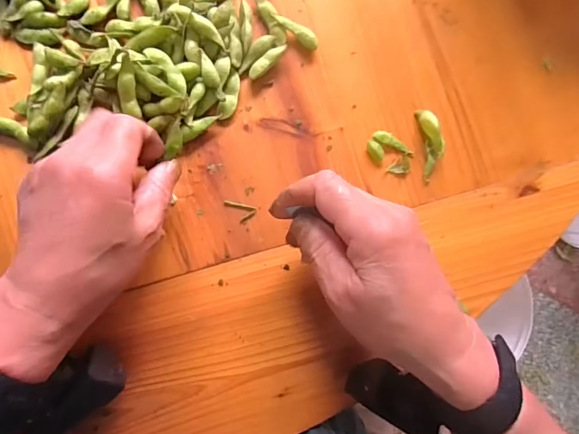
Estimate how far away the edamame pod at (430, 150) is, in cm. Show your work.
Opposite edges: (419, 110), (428, 180)
Physical size: about 5.4 cm
Size in the image = sqrt((428 - 419)^2 + (180 - 110)^2) = 71 px
Focal length: about 410 px
Depth = focal length * physical size / size in the image = 410 * 5.4 / 71 = 31.2 cm
